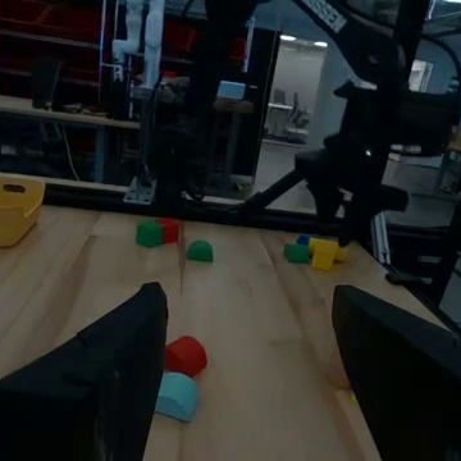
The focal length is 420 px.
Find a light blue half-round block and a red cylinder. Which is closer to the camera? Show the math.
Light blue half-round block: at (178, 397), depth: about 31.5 cm
Red cylinder: at (186, 357), depth: about 36.2 cm
Compare the depths: 31.5 < 36.2
Closer: light blue half-round block
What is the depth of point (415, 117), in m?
0.52
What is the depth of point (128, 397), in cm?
7.2
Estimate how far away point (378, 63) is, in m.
0.52
